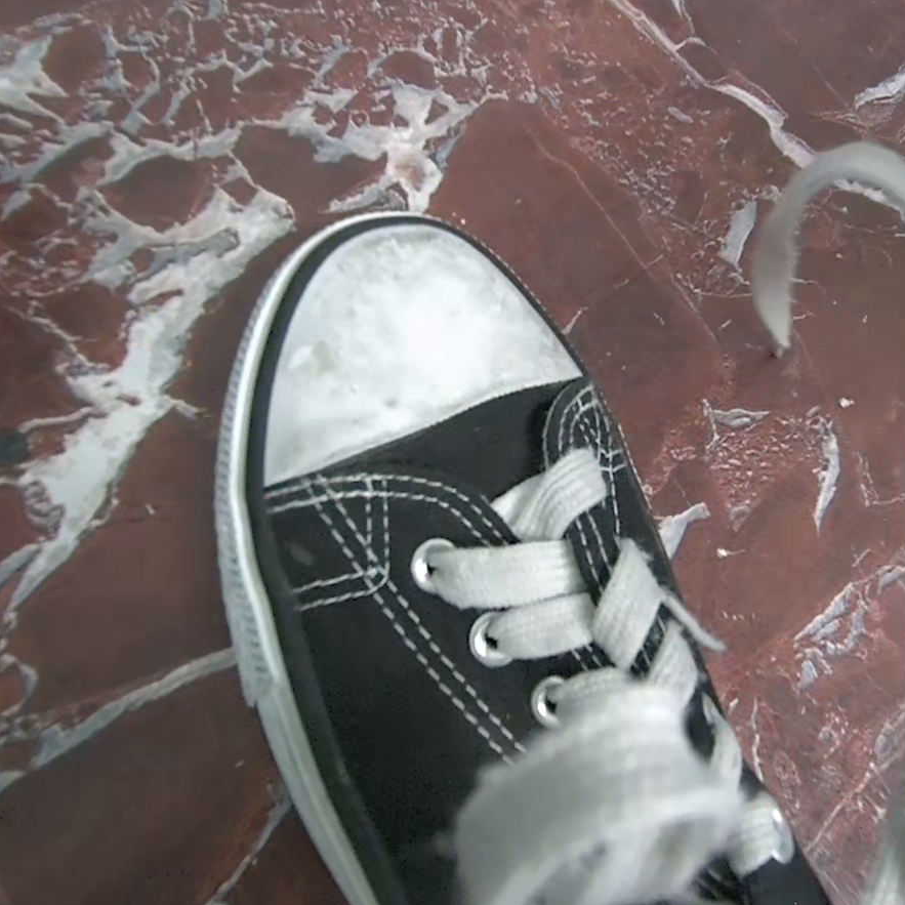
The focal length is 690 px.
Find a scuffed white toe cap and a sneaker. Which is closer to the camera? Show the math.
Scuffed white toe cap: pixel (419, 336), depth ≈ 14.0 cm
Sneaker: pixel (529, 793), depth ≈ 8.9 cm
Comparison: 8.9 < 14.0
Answer: sneaker
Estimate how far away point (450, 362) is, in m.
0.140
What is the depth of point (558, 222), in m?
0.220
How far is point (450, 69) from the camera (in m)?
0.229
